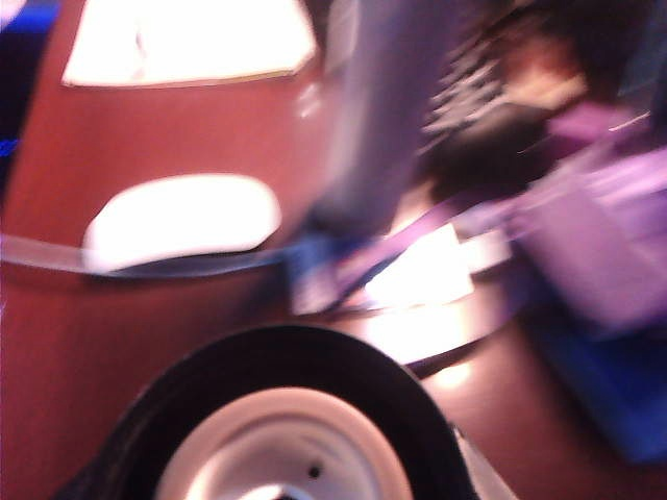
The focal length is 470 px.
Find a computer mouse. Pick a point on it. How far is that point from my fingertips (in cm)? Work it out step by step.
Where the fingertips would meet: pixel (295, 432), depth ≈ 9.6 cm
Computer mouse: pixel (195, 214), depth ≈ 31.7 cm
Ahead = object depth − fingertip depth = 31.7 − 9.6 = 22.1 cm
Right of the fingertips ≈ -8.7 cm
Down from the fingertips ≈ -6.0 cm
Total distance = √(ahead² + right² + down²) = √(22.1² + (-8.7)² + (-6.0)²) = 24.5 cm
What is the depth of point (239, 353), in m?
0.091
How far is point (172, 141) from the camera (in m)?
0.387
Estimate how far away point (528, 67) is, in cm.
50.4
